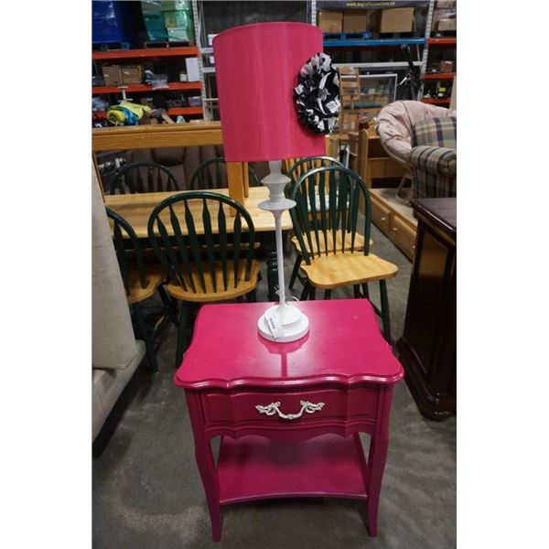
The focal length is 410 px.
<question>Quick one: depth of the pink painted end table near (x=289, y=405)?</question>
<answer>1.015 m</answer>
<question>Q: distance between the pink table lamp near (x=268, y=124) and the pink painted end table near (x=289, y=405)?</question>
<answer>0.667 m</answer>
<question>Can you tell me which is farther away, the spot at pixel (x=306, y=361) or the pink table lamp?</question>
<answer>the spot at pixel (x=306, y=361)</answer>
